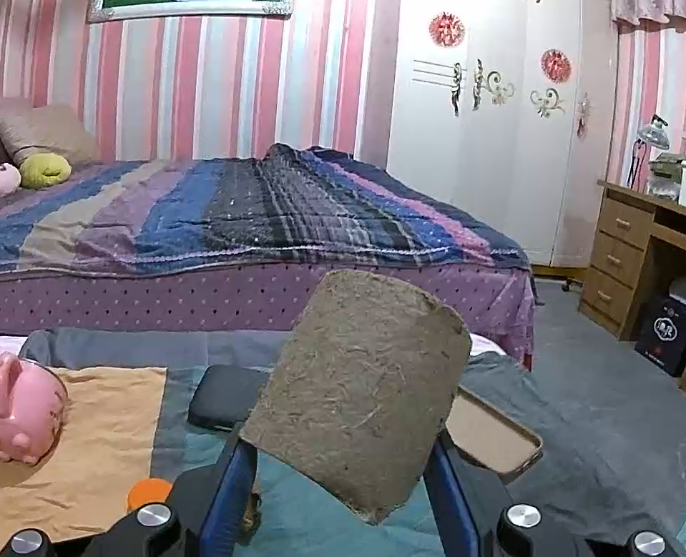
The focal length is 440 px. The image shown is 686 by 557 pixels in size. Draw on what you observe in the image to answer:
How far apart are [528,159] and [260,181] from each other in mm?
1671

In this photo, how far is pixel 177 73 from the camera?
8.046ft

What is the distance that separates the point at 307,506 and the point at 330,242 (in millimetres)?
740

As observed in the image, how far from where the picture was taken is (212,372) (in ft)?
1.348

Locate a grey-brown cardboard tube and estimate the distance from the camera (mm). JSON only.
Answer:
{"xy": [359, 399], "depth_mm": 98}

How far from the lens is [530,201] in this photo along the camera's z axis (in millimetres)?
2522

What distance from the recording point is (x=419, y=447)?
96mm

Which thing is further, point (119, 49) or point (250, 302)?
point (119, 49)

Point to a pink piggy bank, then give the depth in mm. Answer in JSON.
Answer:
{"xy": [23, 413], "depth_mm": 274}

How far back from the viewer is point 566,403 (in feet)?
4.380

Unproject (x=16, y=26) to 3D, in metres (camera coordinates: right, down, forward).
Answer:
(-2.033, -1.683, 1.886)

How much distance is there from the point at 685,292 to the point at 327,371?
2.275 meters

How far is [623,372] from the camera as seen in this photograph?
5.144 ft

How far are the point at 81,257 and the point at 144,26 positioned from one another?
7.300 ft

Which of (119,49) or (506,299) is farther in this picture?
(119,49)

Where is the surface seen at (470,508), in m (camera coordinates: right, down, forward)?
(0.025, 0.044, 0.075)

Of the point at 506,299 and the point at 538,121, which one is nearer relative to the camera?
the point at 506,299

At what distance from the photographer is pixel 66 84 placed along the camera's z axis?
228.3 cm

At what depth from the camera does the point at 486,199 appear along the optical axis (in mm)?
2467
